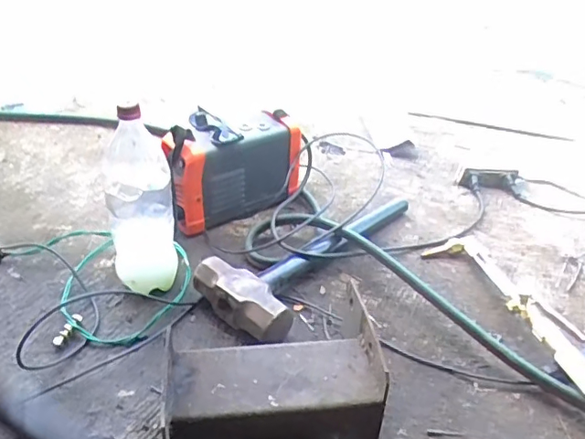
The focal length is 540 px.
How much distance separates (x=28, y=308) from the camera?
79.1 centimetres

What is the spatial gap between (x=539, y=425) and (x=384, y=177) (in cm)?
59.3

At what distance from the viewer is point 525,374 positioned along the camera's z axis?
701 mm

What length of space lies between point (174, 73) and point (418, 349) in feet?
3.45

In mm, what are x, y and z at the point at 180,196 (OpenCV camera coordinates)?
(-185, -39, 900)

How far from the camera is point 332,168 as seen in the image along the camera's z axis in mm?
1181

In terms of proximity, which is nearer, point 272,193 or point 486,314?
point 486,314

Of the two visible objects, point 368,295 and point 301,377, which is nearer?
point 301,377

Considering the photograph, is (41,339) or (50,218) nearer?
(41,339)

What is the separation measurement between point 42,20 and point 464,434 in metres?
1.44

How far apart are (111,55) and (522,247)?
1.16 metres

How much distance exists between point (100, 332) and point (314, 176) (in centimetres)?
49.2

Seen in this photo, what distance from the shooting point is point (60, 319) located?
29.80 inches

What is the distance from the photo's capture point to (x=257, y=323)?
0.74m

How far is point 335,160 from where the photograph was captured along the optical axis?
1.20 metres

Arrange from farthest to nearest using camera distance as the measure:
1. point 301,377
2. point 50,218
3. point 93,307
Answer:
1. point 50,218
2. point 93,307
3. point 301,377

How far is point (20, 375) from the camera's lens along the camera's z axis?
0.70 m

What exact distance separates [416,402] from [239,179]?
1.514 ft

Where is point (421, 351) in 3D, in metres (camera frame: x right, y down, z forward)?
(0.181, 0.184, 0.760)

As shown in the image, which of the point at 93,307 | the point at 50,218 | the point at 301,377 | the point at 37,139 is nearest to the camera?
the point at 301,377

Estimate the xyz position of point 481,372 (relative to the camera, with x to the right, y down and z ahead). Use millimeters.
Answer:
(253, 205, 729)

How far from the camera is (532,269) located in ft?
2.95

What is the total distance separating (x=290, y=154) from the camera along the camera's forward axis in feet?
3.21
